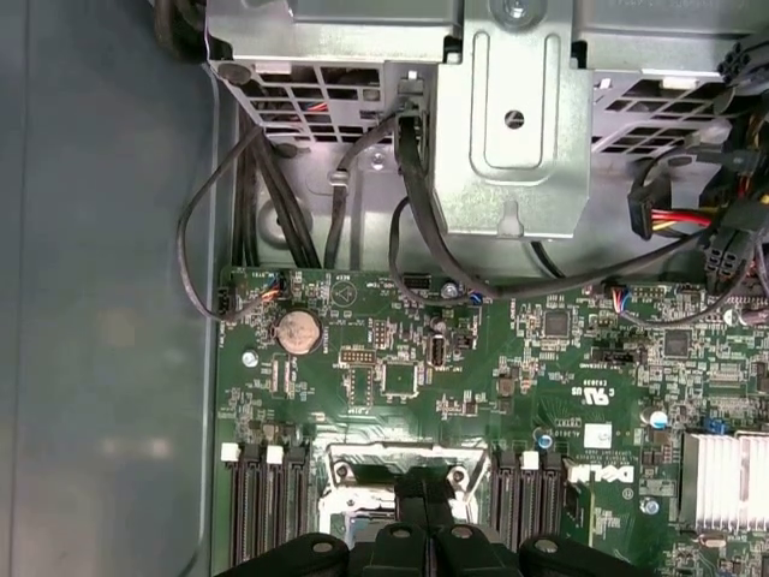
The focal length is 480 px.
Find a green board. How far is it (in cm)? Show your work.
Location: (498, 373)
Endpoints: (216, 420), (683, 431)
Apparent size = √((683 - 216)² + (431 - 420)²) = 467 px
Physical size ≈ 22.6 cm
Depth = focal length × physical size / apparent size = 480 × 22.6 / 467 = 23.2 cm
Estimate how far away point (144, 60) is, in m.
0.159
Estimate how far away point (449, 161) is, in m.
0.146
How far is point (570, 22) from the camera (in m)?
0.145
